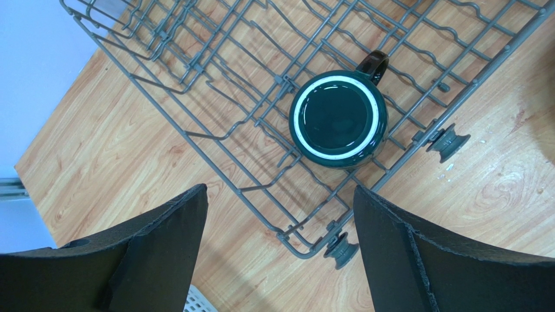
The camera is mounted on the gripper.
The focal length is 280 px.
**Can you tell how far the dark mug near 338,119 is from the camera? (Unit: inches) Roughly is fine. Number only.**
9

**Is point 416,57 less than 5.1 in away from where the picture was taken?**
No

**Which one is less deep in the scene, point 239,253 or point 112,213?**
point 239,253

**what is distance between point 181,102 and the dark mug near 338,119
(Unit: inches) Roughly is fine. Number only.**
10

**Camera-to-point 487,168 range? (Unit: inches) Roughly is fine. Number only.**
11

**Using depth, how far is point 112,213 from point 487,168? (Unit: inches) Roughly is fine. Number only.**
20

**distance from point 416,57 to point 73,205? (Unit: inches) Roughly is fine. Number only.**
22

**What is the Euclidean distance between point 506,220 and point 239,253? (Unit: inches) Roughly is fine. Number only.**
11

